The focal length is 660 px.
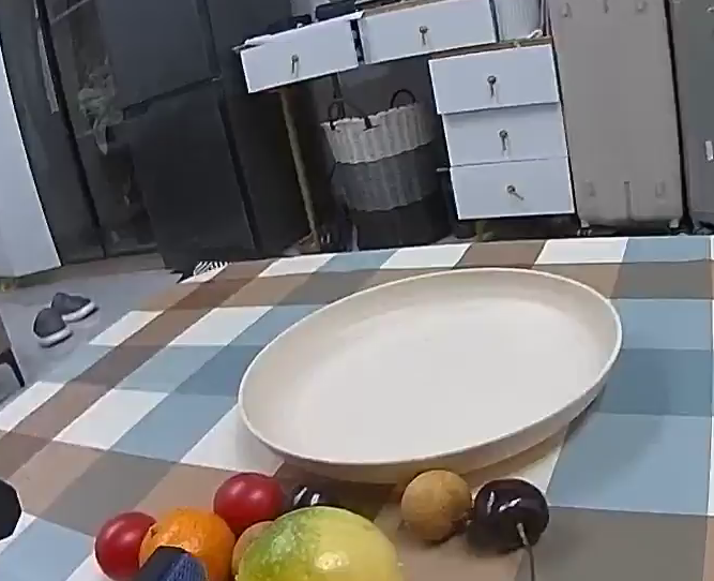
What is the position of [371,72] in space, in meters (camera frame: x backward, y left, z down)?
(-2.285, -0.032, -0.786)

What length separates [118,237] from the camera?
2.73 meters

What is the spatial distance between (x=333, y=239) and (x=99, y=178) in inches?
46.04

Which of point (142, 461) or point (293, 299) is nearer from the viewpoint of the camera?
point (142, 461)

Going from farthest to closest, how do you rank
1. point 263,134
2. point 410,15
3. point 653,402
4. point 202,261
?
point 202,261
point 263,134
point 410,15
point 653,402

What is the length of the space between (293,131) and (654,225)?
116.6cm

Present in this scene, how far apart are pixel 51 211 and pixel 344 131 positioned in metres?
1.71

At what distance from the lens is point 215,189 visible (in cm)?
222.7

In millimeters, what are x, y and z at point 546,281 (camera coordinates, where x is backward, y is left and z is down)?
(-373, -110, -6)

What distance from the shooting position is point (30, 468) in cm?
37.4

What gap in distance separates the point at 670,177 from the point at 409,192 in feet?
2.50

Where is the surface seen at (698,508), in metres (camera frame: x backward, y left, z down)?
(-0.209, -0.125, 0.080)

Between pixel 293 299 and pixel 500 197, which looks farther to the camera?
pixel 500 197

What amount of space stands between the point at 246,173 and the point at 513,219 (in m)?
0.89

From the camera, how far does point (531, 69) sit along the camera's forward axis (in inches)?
62.95

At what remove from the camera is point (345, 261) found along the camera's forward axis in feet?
1.92

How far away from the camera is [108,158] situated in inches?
100.96

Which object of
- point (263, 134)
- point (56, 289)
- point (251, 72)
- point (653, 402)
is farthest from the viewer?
point (56, 289)

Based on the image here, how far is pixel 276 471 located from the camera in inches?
12.10

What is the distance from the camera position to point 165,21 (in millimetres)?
2047

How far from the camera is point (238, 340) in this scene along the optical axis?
0.47m

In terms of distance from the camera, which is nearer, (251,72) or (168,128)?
(251,72)

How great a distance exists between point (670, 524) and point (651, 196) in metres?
1.55
